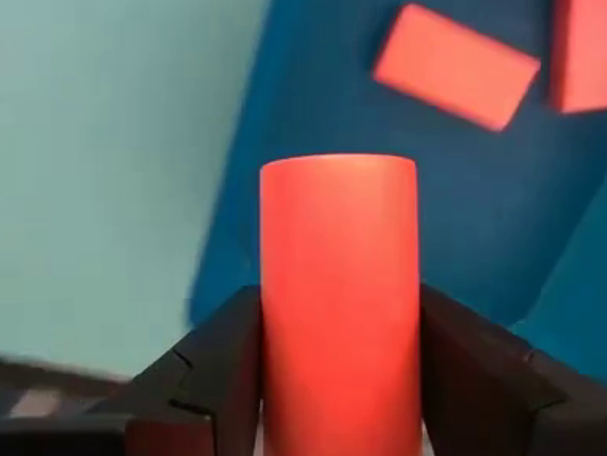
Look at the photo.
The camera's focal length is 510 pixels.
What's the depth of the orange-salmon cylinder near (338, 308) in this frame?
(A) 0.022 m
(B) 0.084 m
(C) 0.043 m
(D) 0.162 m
B
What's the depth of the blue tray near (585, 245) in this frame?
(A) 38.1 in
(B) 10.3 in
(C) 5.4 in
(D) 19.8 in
B
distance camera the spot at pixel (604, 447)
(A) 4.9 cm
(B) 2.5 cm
A
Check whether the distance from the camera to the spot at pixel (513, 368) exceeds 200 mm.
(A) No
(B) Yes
A
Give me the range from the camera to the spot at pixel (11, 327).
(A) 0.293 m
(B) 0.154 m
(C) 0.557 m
A
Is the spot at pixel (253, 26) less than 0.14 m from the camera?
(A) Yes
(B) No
B
